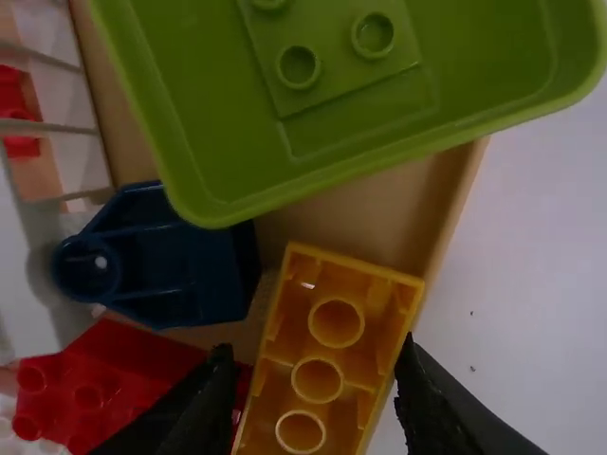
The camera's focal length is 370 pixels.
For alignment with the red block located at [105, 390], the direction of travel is left.
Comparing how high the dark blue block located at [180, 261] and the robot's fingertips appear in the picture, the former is higher.
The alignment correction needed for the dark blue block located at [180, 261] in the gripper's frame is 0.029 meters left and 0.031 meters up.
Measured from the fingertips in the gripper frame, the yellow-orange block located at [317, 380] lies 0.001 meters right, 0.001 meters down and 0.004 meters back.
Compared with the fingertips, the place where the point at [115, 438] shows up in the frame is lower.
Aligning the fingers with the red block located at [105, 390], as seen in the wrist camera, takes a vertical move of 0.009 meters down.
